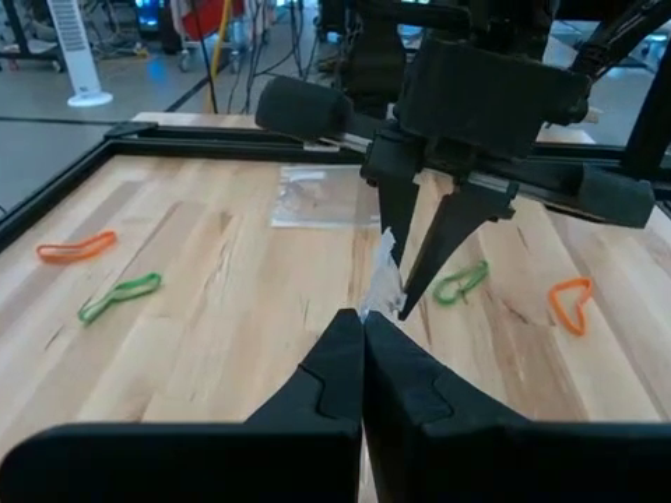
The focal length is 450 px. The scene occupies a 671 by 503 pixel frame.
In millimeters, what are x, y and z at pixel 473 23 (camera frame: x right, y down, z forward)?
(61, -102, 204)

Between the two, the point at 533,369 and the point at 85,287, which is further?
the point at 85,287

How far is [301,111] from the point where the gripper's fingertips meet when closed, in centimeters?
13.7

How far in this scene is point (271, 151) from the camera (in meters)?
0.640

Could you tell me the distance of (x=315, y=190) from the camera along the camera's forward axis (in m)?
0.577

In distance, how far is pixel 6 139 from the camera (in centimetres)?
258.1

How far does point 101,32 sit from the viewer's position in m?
3.745

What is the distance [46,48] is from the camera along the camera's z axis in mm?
3560

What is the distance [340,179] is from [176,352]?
13.02 inches

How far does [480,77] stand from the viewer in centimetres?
15.8

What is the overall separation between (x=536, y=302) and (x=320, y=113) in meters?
0.297

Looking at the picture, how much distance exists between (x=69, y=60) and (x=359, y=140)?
352.7cm

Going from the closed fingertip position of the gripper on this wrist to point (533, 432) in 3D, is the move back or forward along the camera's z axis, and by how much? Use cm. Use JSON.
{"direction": "back", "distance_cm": 7.4}

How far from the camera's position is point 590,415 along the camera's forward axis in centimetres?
31.8

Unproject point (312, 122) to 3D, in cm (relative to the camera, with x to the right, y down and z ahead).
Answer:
(-1.1, -6.1, 21.4)

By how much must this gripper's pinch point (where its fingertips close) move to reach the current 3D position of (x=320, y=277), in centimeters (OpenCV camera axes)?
(-2.0, 0.5, 32.4)

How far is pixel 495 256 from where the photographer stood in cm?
47.0

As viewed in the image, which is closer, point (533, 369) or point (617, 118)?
point (533, 369)

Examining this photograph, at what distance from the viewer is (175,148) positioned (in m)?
0.649

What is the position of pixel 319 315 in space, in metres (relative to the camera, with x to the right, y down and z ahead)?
(-0.014, 0.055, 0.392)

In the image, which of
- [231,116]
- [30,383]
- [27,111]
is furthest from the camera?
[27,111]

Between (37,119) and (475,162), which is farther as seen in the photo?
(37,119)

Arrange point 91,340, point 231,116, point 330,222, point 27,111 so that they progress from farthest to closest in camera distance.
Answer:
point 27,111 > point 231,116 > point 330,222 > point 91,340

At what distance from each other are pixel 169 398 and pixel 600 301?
1.238ft

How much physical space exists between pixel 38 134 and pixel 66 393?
9.657ft

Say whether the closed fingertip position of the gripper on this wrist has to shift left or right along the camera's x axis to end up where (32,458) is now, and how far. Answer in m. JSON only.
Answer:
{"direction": "left", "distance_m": 0.029}
